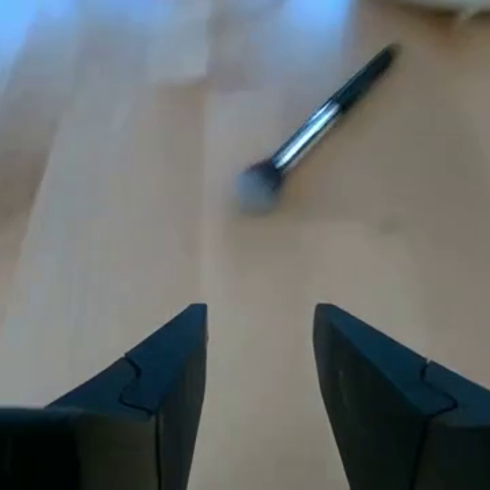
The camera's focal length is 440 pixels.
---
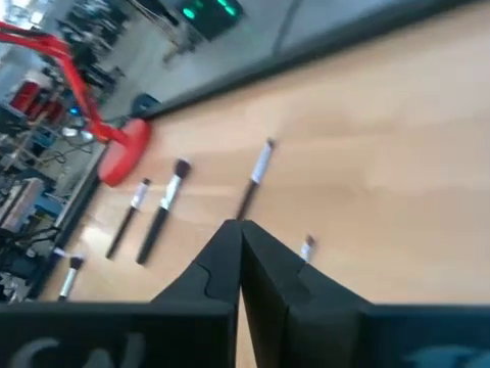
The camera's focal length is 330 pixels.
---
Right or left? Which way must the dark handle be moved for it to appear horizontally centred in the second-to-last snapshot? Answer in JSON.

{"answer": "left"}

